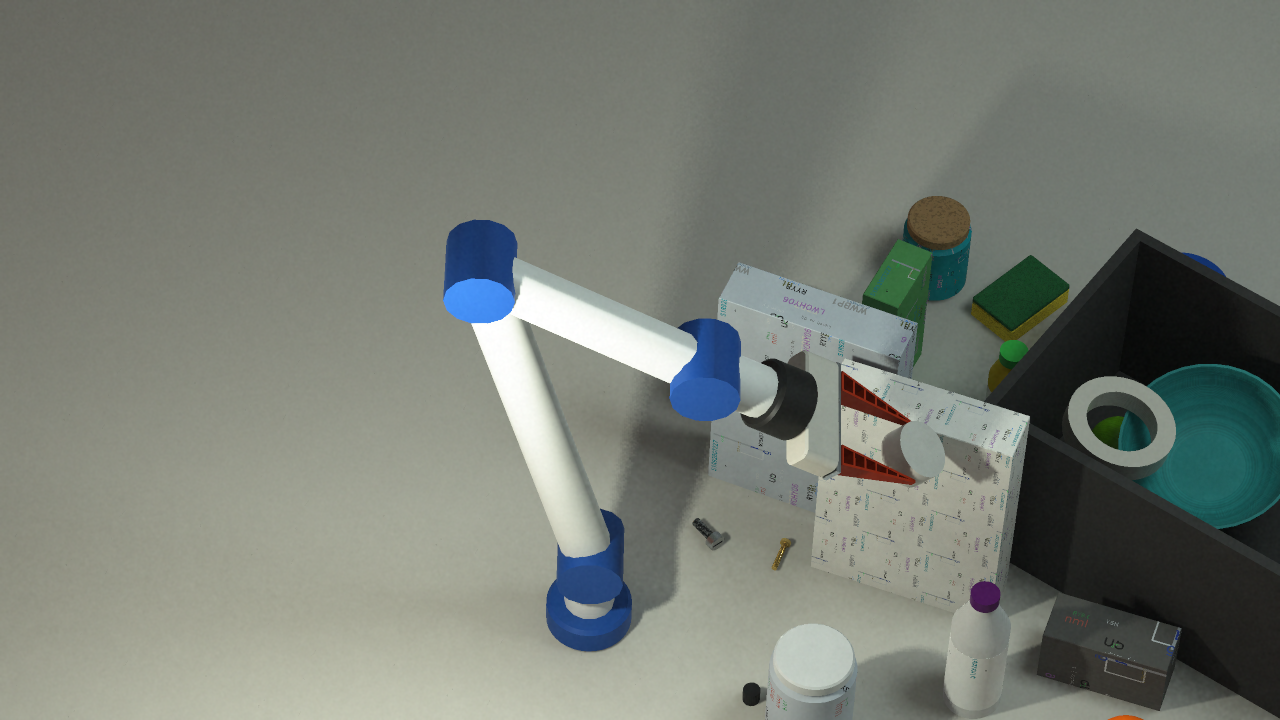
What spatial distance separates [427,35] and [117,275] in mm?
493

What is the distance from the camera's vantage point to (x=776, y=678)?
484.4 centimetres

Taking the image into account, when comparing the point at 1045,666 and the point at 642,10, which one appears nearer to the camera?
the point at 1045,666

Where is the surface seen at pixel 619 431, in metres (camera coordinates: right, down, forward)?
(-0.022, 0.077, 5.179)

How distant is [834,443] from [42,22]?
1293 mm

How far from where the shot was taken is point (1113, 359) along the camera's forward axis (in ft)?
17.084

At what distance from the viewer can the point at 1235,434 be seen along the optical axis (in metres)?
5.063

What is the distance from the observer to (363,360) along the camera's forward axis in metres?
5.231

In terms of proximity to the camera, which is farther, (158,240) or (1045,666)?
(158,240)

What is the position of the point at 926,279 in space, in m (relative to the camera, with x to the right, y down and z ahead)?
(0.305, -0.086, 5.143)

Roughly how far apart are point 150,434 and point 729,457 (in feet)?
2.037

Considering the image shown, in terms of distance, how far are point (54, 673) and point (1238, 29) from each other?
5.229ft

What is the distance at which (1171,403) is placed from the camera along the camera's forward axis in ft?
16.611

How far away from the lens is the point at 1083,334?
5069 millimetres

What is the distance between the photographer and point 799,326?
489.4 cm

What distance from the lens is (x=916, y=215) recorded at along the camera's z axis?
17.217 feet
